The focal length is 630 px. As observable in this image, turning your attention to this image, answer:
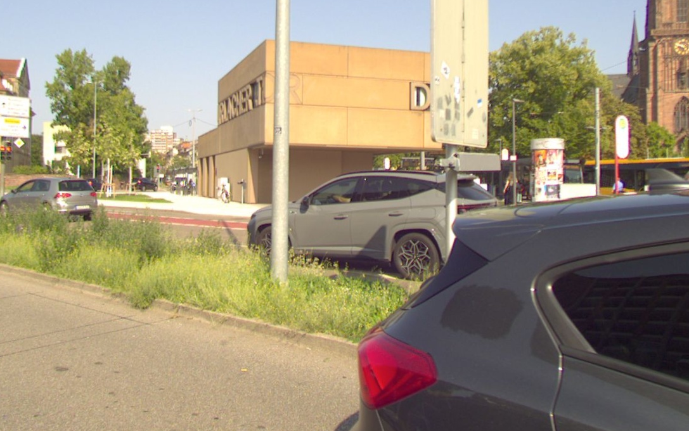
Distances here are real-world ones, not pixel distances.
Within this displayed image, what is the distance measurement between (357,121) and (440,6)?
24579mm

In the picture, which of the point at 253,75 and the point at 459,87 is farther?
the point at 253,75

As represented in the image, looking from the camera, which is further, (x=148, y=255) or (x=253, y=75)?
(x=253, y=75)

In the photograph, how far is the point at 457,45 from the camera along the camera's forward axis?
5.85 meters

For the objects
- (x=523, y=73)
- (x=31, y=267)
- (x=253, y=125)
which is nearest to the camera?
(x=31, y=267)

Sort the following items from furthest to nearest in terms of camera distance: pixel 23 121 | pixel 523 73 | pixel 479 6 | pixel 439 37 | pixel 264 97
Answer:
1. pixel 523 73
2. pixel 23 121
3. pixel 264 97
4. pixel 479 6
5. pixel 439 37

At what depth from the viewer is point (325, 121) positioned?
29.5 metres

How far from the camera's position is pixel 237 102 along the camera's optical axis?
34.4m

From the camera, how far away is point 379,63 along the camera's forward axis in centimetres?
3029

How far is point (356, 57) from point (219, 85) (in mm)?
12686

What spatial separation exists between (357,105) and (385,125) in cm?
169

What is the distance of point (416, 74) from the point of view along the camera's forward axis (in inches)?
1223

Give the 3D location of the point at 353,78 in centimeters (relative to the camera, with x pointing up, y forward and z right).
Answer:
(640, 2999, 43)

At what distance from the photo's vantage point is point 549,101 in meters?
79.1

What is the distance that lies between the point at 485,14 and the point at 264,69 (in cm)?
2305

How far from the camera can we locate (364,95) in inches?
1186

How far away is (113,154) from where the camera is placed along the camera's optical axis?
40244 millimetres

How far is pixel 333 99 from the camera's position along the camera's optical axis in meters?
29.6

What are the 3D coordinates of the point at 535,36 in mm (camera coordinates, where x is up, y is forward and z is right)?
(21762, 79643, 23766)

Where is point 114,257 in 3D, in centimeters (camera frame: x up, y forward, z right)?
(-50, 759, -281)

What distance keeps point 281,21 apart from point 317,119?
2217 centimetres

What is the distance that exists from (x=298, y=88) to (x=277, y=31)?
22013 millimetres

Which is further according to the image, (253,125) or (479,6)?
(253,125)
